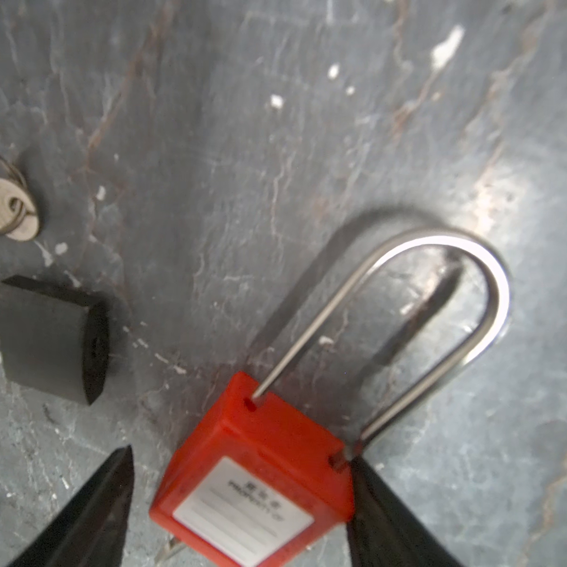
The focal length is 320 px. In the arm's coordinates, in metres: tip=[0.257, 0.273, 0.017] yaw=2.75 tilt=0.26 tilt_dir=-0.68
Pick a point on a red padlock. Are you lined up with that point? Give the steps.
Red padlock: at (254, 493)
Where the gripper would land: (232, 465)
Offset right in the picture ≈ 0.009 m
Offset up in the picture ≈ 0.009 m (as if seen from straight overhead; perspective puts the point's pixel below the landing spot)
Picture right, in the arm's axes = (cos(yaw), sin(yaw)) = (cos(2.75), sin(2.75)) = (-0.924, 0.382)
Picture up, in the arm's axes = (-sin(yaw), cos(yaw)) = (-0.382, -0.924)
Move = offset right × picture right + offset up × picture up = 0.009 × (-0.924, 0.382) + 0.009 × (-0.382, -0.924) = (-0.012, -0.005) m
Target = tip + move = (0.257, 0.273) + (-0.012, -0.005) = (0.245, 0.268) m
Distance to move = √((-0.012)² + (-0.005)²) = 0.013 m
Lined up (within 0.02 m)? 0.013 < 0.02, so yes
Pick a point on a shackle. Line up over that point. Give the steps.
Shackle: at (452, 239)
Where the gripper would land: (232, 465)
Offset right in the picture ≈ 0.047 m
Offset up in the picture ≈ 0.065 m
Picture right, in the arm's axes = (cos(yaw), sin(yaw)) = (cos(2.75), sin(2.75)) = (-0.924, 0.382)
Picture up, in the arm's axes = (-sin(yaw), cos(yaw)) = (-0.382, -0.924)
Move = offset right × picture right + offset up × picture up = 0.047 × (-0.924, 0.382) + 0.065 × (-0.382, -0.924) = (-0.068, -0.042) m
Target = tip + move = (0.257, 0.273) + (-0.068, -0.042) = (0.189, 0.231) m
Distance to move = √((-0.068)² + (-0.042)²) = 0.080 m
Lined up to begin with (within 0.02 m)? 0.080 ≥ 0.02, so no
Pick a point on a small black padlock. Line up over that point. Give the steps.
Small black padlock: at (49, 320)
Where the gripper would land: (232, 465)
Offset right in the picture ≈ -0.049 m
Offset up in the picture ≈ 0.041 m
Picture right, in the arm's axes = (cos(yaw), sin(yaw)) = (cos(2.75), sin(2.75)) = (-0.924, 0.382)
Picture up, in the arm's axes = (-sin(yaw), cos(yaw)) = (-0.382, -0.924)
Move = offset right × picture right + offset up × picture up = -0.049 × (-0.924, 0.382) + 0.041 × (-0.382, -0.924) = (0.030, -0.057) m
Target = tip + move = (0.257, 0.273) + (0.030, -0.057) = (0.287, 0.216) m
Distance to move = √(0.030² + (-0.057)²) = 0.064 m
Lined up to begin with (within 0.02 m)? 0.064 ≥ 0.02, so no
